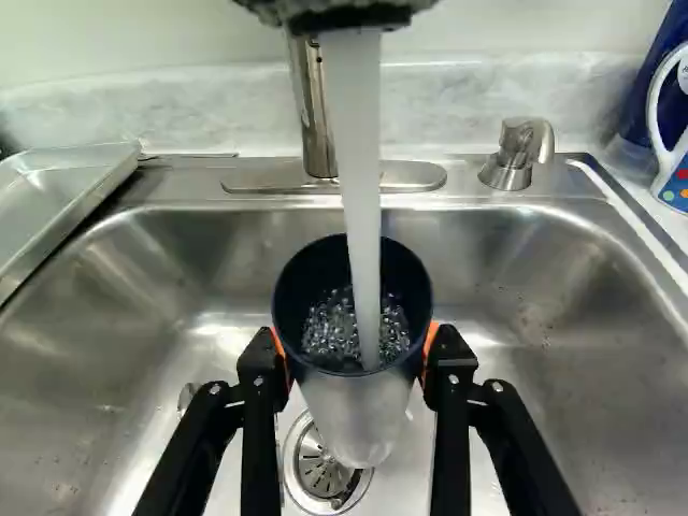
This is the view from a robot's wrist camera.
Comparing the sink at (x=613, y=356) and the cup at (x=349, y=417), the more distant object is the sink.
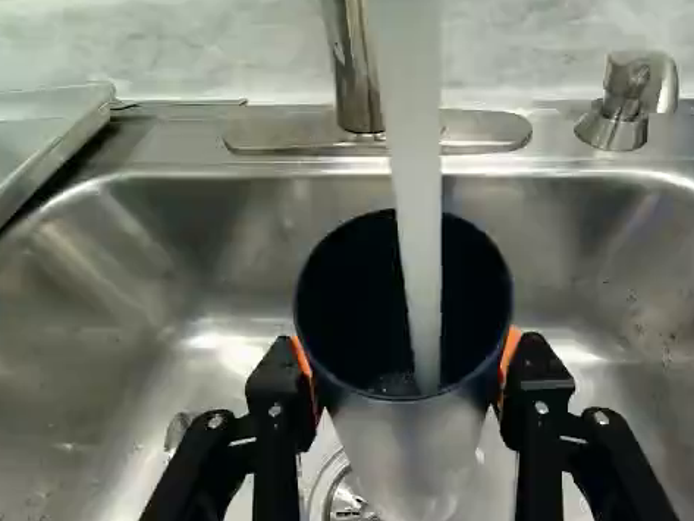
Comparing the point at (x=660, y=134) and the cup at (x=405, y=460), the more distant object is the point at (x=660, y=134).
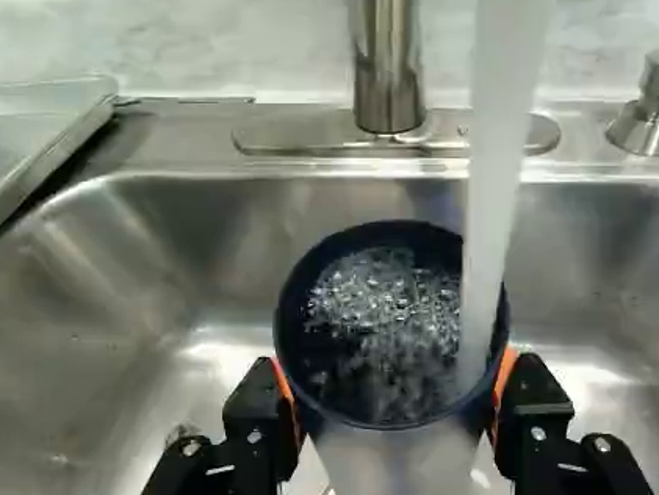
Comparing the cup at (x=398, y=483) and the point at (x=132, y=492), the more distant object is the point at (x=132, y=492).
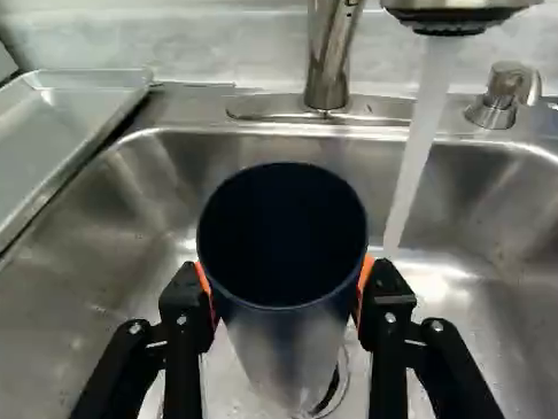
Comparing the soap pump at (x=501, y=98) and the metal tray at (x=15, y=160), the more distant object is the metal tray.
